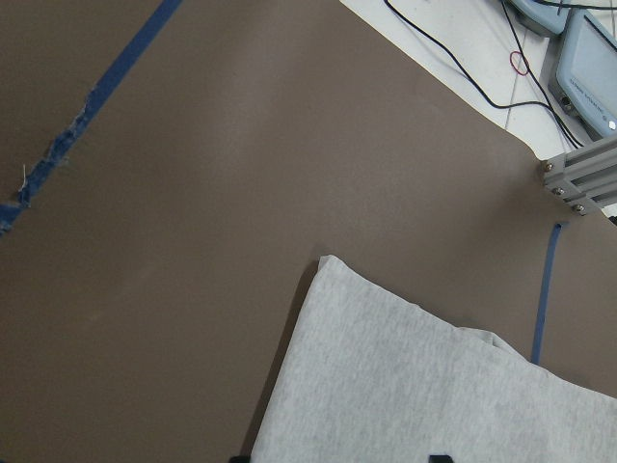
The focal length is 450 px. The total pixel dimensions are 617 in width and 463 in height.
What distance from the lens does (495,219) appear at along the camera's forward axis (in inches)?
16.22

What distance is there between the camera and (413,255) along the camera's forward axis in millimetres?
357

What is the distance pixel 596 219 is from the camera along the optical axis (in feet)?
1.603

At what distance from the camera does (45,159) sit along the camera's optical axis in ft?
0.819

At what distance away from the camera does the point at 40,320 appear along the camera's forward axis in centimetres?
23.0

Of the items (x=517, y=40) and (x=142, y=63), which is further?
(x=517, y=40)

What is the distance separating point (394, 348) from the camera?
12.66 inches

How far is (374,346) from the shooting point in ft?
1.031

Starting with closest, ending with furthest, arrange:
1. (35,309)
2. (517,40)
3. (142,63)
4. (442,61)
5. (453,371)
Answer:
(35,309) → (142,63) → (453,371) → (442,61) → (517,40)

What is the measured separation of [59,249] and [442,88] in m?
0.350

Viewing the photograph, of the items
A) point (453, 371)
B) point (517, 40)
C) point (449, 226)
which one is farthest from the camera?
point (517, 40)

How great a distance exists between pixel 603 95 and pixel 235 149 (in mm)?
688

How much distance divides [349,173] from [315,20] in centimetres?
13.3

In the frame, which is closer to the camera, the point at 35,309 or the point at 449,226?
the point at 35,309

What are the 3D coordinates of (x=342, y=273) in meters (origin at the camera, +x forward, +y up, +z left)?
(0.314, -0.028, -0.024)

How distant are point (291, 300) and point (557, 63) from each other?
64.6 centimetres

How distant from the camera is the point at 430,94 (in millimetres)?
413

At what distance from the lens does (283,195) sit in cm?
31.5

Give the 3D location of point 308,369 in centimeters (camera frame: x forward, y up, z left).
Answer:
(28.5, -8.6, 0.0)

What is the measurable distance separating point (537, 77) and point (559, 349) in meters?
0.472

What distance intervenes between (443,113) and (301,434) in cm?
30.3

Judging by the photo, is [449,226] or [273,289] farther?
[449,226]

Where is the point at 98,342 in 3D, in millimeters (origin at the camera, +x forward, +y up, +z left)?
(239, -58, 112)
